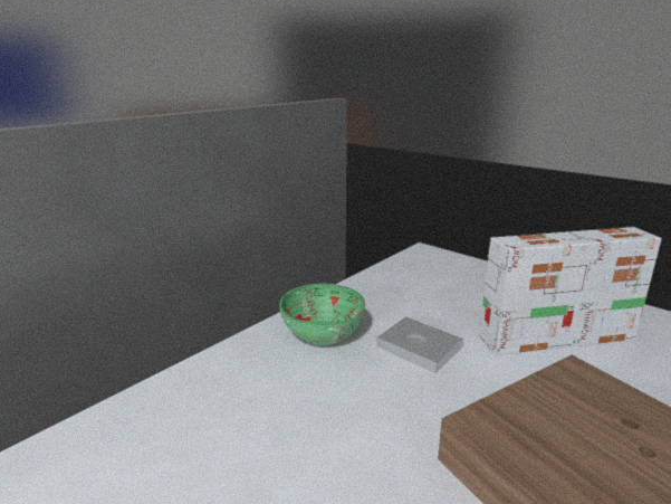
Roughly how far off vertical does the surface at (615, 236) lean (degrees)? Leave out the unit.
88
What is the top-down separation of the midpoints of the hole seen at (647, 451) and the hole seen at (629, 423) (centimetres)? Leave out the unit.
2.2
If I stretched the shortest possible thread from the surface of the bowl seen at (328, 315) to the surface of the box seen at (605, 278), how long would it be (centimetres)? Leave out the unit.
10.8
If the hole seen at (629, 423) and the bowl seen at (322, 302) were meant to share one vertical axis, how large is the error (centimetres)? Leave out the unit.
24.7
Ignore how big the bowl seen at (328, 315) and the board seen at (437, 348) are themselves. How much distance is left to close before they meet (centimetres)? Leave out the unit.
2.0
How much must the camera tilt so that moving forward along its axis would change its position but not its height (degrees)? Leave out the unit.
22
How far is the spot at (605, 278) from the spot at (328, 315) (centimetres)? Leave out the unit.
25.3
